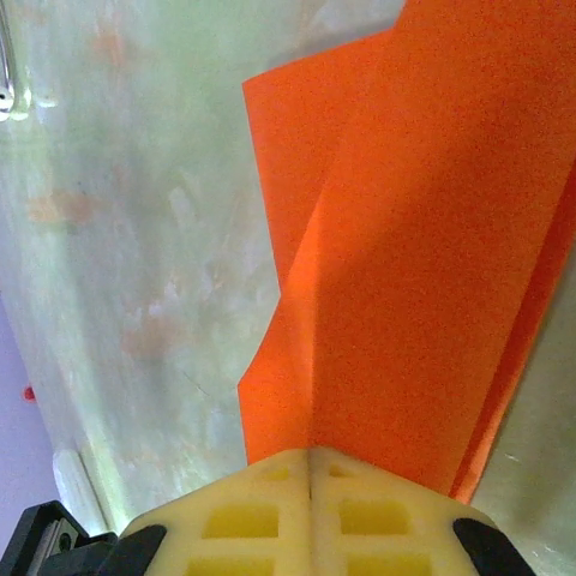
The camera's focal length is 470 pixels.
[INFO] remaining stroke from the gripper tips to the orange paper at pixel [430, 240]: 0.005 m
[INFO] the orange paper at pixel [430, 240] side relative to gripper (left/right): Right
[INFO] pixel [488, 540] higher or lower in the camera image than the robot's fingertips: Lower
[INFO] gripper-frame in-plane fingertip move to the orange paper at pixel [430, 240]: 0.020 m to the right, 0.047 m up
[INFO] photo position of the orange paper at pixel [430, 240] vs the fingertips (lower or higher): Higher
